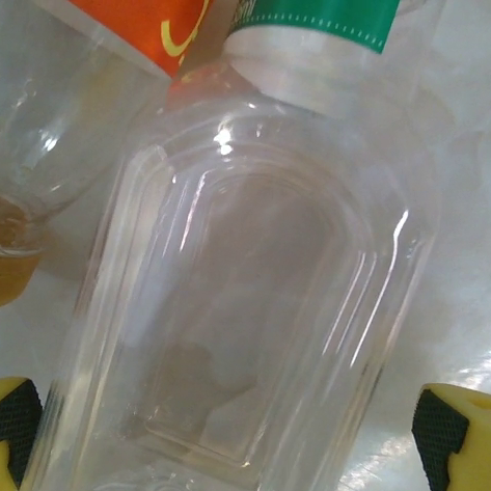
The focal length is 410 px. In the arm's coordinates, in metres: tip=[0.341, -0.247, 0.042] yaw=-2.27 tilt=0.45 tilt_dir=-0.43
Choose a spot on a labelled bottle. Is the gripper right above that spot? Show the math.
Labelled bottle: pixel (265, 241)
Going straight down, the gripper lands at: (237, 365)
Gap right in the picture ≈ 0.008 m
Gap up in the picture ≈ 0.037 m
Picture right, in the arm's axes = (cos(yaw), sin(yaw)) = (cos(-2.27), sin(-2.27)) = (-0.644, -0.765)
Picture up, in the arm's axes = (-sin(yaw), cos(yaw)) = (0.765, -0.644)
Move = gap right · picture right + gap up · picture up = 0.008 · (-0.644, -0.765) + 0.037 · (0.765, -0.644) = (0.023, -0.030) m
Goal = tip + move = (0.341, -0.247) + (0.023, -0.030) = (0.364, -0.277) m
Length of the move = √(0.023² + (-0.030)²) = 0.038 m
Lined up (within 0.02 m)? 0.038 ≥ 0.02, so no
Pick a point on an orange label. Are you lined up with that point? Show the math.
Orange label: pixel (161, 28)
Going straight down, the gripper lands at: (237, 365)
Gap right in the picture ≈ -0.011 m
Gap up in the picture ≈ 0.078 m
Picture right, in the arm's axes = (cos(yaw), sin(yaw)) = (cos(-2.27), sin(-2.27)) = (-0.644, -0.765)
Picture up, in the arm's axes = (-sin(yaw), cos(yaw)) = (0.765, -0.644)
Move = gap right · picture right + gap up · picture up = -0.011 · (-0.644, -0.765) + 0.078 · (0.765, -0.644) = (0.067, -0.042) m
Goal = tip + move = (0.341, -0.247) + (0.067, -0.042) = (0.408, -0.289) m
Length of the move = √(0.067² + (-0.042)²) = 0.079 m
Lined up (within 0.02 m)? 0.079 ≥ 0.02, so no
